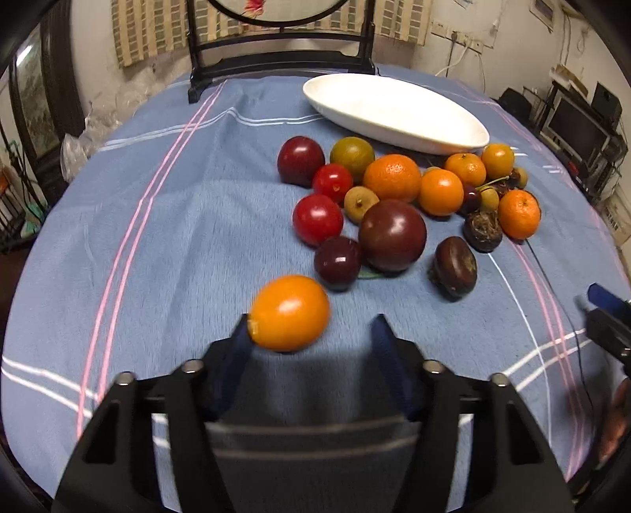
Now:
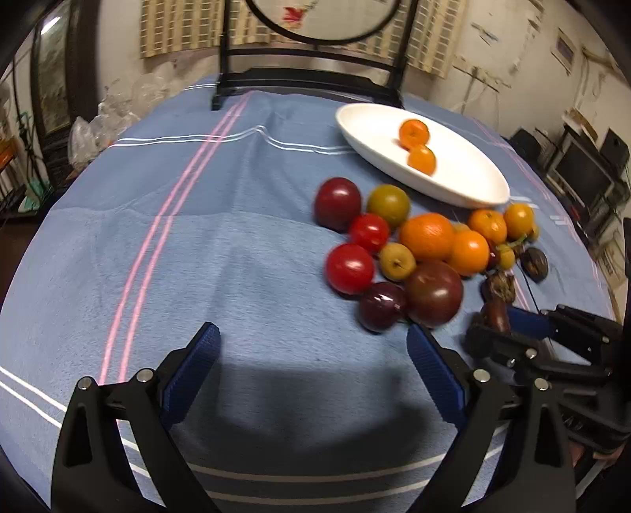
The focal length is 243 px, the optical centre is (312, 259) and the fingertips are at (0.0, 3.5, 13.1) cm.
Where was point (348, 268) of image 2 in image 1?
[312, 217]
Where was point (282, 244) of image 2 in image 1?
[249, 203]
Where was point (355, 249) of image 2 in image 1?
[319, 198]
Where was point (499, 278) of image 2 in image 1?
[480, 216]
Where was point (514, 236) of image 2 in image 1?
[494, 177]
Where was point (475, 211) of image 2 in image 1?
[450, 156]
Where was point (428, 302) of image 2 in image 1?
[385, 247]
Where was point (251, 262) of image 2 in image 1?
[220, 222]
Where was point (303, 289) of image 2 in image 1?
[268, 241]
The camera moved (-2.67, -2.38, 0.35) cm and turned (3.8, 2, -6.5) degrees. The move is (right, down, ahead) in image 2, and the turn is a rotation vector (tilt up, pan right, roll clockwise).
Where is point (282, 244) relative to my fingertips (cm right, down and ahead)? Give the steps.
Match in image 1: (249, 203)
Lens distortion: too large to triangulate
Estimated depth: about 16.2 cm
Right of the camera = (x - centre x) * depth / focal length = (282 - 312) * 16.2 / 243 = -2.0 cm
Down from the camera = (y - centre y) * depth / focal length = (244 - 259) * 16.2 / 243 = -1.0 cm
Offset = (right, down, depth) - fingertips = (-2.0, -1.0, 16.2) - (0.0, 3.5, 13.1) = (-2.0, -4.5, 3.1) cm
Would the fingertips close on that exact spot? no
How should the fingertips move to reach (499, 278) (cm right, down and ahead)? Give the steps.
Match in image 1: (480, 216)
Lens distortion: too large to triangulate
Estimated depth: about 15.6 cm
Right of the camera: about 15.3 cm
Down from the camera: about 1.6 cm
Offset = (right, down, depth) - fingertips = (15.3, 1.6, 15.6) - (0.0, 3.5, 13.1) = (15.3, -1.9, 2.5) cm
Would the fingertips close on that exact spot? no
